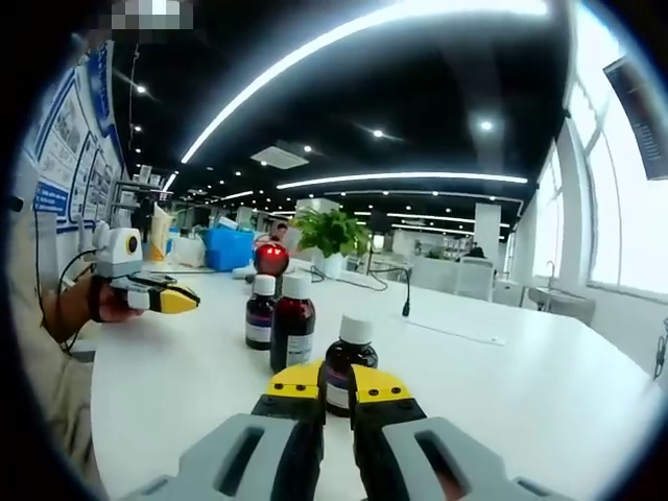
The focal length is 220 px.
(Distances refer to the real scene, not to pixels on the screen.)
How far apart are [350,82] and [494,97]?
1797 mm

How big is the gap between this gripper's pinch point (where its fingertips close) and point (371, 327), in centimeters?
4.4

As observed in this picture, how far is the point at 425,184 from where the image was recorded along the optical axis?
4.463m

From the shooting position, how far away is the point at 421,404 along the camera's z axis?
0.618ft

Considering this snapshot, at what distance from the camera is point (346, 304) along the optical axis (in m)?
0.589

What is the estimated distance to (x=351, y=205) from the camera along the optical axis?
5480 millimetres

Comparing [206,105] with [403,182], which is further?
[403,182]

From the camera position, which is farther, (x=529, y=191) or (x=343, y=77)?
(x=529, y=191)

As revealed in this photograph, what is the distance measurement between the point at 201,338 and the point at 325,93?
3087 millimetres

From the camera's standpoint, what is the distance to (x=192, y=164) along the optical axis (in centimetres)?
441.9

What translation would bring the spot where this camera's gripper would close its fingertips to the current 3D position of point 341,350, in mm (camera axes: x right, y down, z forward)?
(-14, 22, 45)

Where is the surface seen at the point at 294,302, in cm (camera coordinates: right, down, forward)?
(-5.1, 4.6, 21.8)

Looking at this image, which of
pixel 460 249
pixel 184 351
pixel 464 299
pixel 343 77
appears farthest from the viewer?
pixel 460 249

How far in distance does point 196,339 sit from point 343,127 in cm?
356.3

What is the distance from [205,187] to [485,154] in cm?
673.6

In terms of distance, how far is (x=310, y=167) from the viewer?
4.513 m

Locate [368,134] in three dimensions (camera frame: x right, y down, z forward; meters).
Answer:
(0.388, -1.980, 3.133)

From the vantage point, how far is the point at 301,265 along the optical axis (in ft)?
4.201

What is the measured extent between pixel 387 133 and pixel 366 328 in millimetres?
3549

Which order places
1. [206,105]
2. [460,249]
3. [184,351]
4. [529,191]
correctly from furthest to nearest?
[460,249] → [529,191] → [206,105] → [184,351]

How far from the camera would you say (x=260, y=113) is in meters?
2.762

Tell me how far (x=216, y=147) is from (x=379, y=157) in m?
3.469

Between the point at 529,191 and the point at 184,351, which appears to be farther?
the point at 529,191

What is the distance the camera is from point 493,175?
3177 mm

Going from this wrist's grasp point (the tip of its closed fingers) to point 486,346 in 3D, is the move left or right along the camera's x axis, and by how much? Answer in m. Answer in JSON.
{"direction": "right", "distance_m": 0.274}

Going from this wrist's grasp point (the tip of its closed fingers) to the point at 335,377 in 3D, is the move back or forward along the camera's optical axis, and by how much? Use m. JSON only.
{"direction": "forward", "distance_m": 0.036}

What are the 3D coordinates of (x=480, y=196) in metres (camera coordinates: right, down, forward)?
(3.140, -1.403, 4.268)
